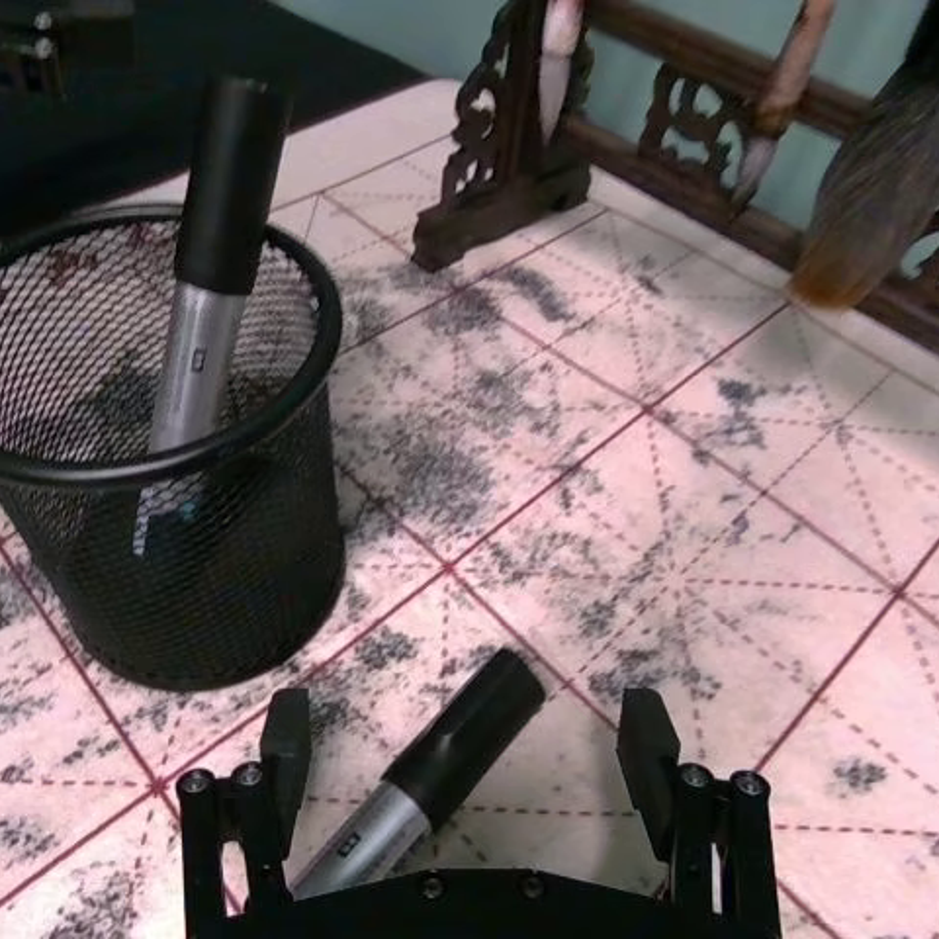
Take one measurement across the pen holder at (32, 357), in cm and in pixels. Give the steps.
True size ≈ 12.5 cm
Edge pixels: (40, 230), (322, 620)
Apparent size = √((322 − 40)² + (620 − 230)²) = 481 px
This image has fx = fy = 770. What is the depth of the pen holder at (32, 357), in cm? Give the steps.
Distance = focal length × true size ÷ apparent size = 770 × 12.5 ÷ 481 = 20.0 cm
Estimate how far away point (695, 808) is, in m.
0.131
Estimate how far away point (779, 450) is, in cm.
27.3
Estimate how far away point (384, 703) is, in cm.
20.9
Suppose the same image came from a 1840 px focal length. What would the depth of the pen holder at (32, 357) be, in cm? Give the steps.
Distance = focal length × true size ÷ apparent size = 1840 × 12.5 ÷ 481 = 47.8 cm
